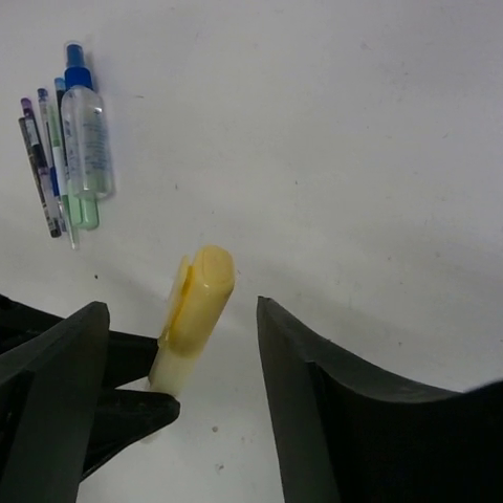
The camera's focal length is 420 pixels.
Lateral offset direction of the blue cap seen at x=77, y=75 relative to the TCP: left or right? left
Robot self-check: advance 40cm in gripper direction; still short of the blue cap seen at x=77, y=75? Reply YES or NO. NO.
